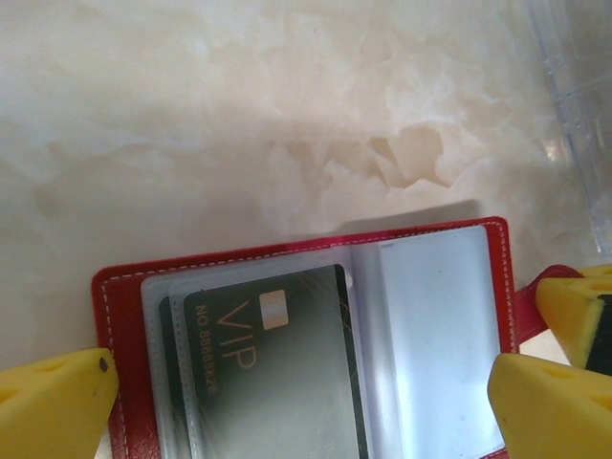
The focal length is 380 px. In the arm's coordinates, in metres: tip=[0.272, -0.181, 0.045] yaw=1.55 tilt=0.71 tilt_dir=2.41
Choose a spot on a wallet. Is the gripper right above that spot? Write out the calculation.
Wallet: at (351, 344)
Where the gripper would land: (272, 353)
Offset right in the picture ≈ 0.029 m
Offset up in the picture ≈ -0.001 m
Picture right, in the arm's axes = (cos(yaw), sin(yaw)) = (cos(1.55), sin(1.55)) = (0.021, 1.000)
Picture up, in the arm's axes = (-sin(yaw), cos(yaw)) = (-1.000, 0.021)
Move = offset right × picture right + offset up × picture up = 0.029 × (0.021, 1.000) + (-0.001) × (-1.000, 0.021) = (0.002, 0.029) m
Goal = tip + move = (0.272, -0.181) + (0.002, 0.029) = (0.274, -0.152) m
Length of the move = √(0.002² + 0.029²) = 0.029 m
Lined up (within 0.02 m)? 0.029 ≥ 0.02, so no
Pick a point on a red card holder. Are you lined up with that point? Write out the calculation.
Red card holder: at (116, 286)
Where the gripper would land: (272, 353)
Offset right in the picture ≈ -0.041 m
Offset up in the picture ≈ 0.020 m
Picture right, in the arm's axes = (cos(yaw), sin(yaw)) = (cos(1.55), sin(1.55)) = (0.021, 1.000)
Picture up, in the arm's axes = (-sin(yaw), cos(yaw)) = (-1.000, 0.021)
Move = offset right × picture right + offset up × picture up = -0.041 × (0.021, 1.000) + 0.020 × (-1.000, 0.021) = (-0.021, -0.041) m
Goal = tip + move = (0.272, -0.181) + (-0.021, -0.041) = (0.251, -0.222) m
Length of the move = √((-0.021)² + (-0.041)²) = 0.046 m
Lined up (within 0.02 m)? 0.046 ≥ 0.02, so no
